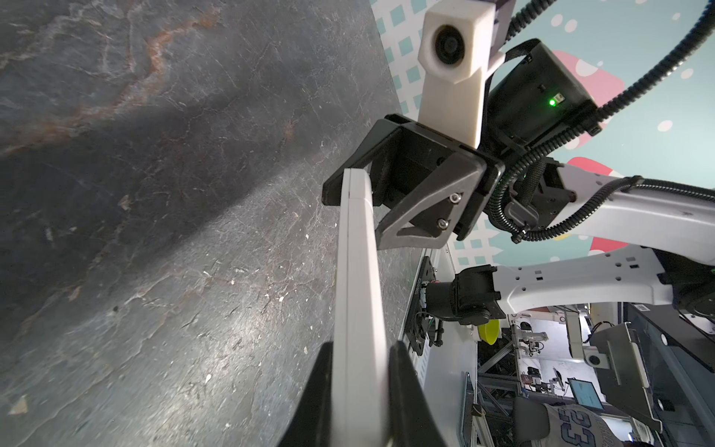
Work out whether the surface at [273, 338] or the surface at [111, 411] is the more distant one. The surface at [273, 338].
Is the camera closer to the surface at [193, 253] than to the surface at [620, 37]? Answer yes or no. Yes.
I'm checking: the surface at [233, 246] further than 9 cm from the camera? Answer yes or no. Yes.
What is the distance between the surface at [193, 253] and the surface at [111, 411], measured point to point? 8.0 cm.
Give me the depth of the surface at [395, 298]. 41.6 cm.
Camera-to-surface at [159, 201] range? 15.3 cm.
